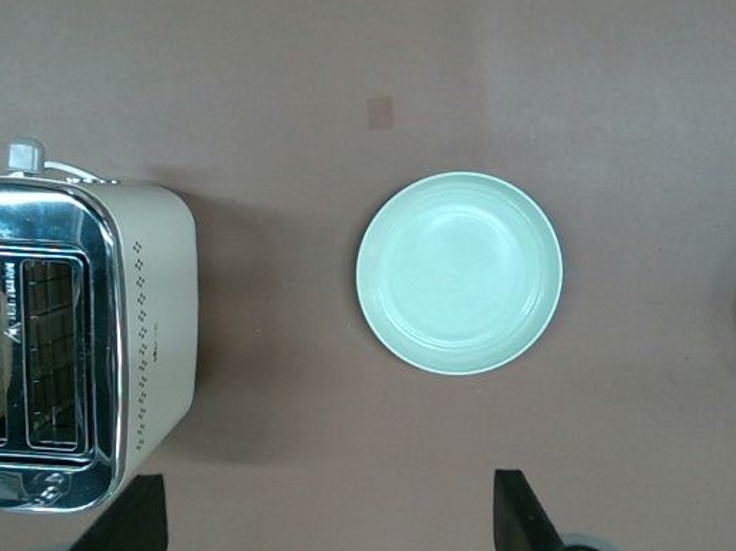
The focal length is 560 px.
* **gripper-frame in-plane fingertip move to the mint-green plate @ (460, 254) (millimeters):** right by 101, then up by 49
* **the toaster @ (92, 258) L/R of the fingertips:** left
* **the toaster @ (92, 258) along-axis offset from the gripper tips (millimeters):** 223
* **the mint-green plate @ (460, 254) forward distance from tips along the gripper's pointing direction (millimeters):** 393
